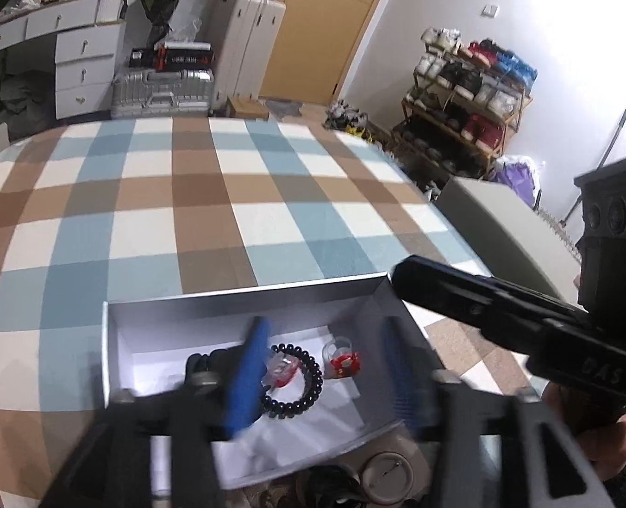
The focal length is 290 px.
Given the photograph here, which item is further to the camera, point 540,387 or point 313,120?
point 313,120

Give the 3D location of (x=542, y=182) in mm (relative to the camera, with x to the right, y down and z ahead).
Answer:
(1186, -375, 1091)

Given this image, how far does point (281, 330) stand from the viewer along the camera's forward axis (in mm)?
201

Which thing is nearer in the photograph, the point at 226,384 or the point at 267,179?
the point at 226,384

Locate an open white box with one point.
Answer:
(109, 345)

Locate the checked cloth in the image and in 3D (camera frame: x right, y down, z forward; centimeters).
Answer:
(232, 197), at (-9.0, -6.2, 30.5)

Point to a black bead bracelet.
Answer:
(299, 385)

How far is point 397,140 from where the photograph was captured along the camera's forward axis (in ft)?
5.298

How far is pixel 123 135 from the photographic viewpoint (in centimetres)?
32.9

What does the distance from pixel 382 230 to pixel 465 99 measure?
1291 mm

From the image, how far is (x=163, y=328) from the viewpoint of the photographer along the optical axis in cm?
14.8

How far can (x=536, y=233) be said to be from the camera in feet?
1.525

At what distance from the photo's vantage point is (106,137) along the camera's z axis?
0.315 meters

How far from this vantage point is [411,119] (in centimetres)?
159.1

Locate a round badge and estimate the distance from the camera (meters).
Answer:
(387, 477), 0.147 meters

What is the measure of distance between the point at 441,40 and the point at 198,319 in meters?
1.732

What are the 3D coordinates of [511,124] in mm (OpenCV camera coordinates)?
(1038, -688, 1114)

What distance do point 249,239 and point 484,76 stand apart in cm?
153.5

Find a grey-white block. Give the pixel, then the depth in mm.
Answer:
(500,220), 414 mm

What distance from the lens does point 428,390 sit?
7.0 cm

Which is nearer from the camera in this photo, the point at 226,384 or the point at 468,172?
the point at 226,384

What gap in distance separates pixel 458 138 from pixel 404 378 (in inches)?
59.94
